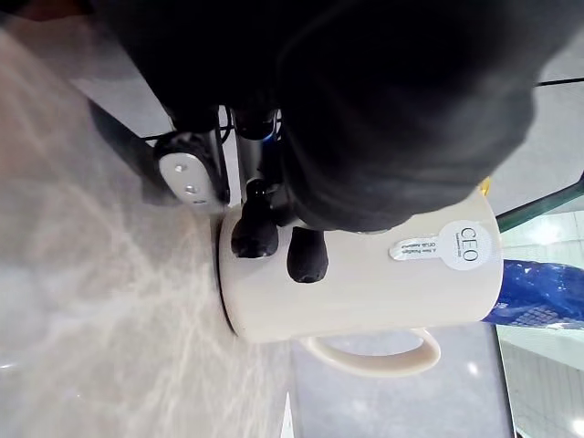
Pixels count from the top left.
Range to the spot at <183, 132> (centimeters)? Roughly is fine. 8 centimeters.
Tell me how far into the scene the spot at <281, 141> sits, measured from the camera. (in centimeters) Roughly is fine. 7 centimeters.
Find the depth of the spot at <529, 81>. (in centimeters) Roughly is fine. 4 centimeters.
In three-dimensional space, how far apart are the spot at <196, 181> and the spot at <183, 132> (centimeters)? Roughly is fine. 2 centimeters.
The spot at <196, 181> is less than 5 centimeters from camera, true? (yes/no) No.
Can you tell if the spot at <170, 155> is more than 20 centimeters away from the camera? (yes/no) No.
